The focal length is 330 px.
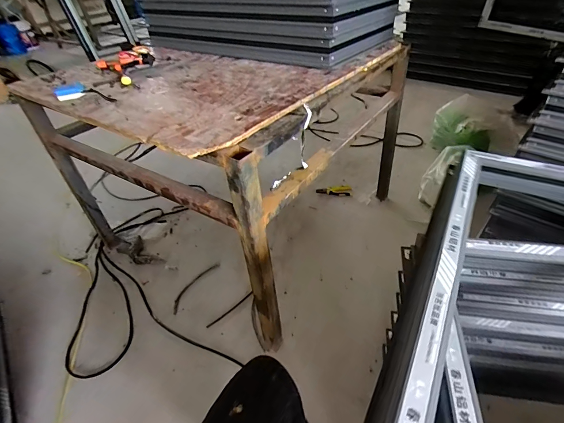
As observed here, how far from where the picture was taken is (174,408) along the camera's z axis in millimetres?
958

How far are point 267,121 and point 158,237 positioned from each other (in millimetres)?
999

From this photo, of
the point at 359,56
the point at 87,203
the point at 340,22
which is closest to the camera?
the point at 340,22

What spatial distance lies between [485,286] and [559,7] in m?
1.91

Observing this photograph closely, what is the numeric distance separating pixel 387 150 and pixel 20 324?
1.58m

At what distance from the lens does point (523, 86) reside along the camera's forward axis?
2.15m

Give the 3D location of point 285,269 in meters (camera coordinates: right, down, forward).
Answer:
(0.017, 0.258, 1.436)

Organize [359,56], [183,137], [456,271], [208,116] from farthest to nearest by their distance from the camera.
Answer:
[359,56] > [208,116] > [183,137] > [456,271]

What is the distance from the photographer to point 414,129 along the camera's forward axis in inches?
83.19

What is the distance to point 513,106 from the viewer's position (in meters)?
2.05

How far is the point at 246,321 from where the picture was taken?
3.844 feet

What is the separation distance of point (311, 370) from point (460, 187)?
74.4 cm

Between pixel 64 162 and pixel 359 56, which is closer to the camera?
pixel 359 56

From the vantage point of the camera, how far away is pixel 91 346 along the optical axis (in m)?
1.11

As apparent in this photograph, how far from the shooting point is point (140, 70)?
109.2cm

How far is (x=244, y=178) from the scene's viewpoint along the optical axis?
0.65 metres

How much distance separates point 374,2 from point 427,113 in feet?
4.90

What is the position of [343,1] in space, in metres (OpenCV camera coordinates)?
(0.169, -0.578, 0.886)

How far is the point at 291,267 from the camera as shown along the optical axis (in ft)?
4.74

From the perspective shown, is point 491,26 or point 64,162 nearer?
point 64,162

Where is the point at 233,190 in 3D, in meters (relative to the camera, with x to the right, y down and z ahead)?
(-0.102, -0.044, 0.691)

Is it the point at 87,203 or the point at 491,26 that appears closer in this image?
the point at 87,203

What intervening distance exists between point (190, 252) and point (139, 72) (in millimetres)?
724
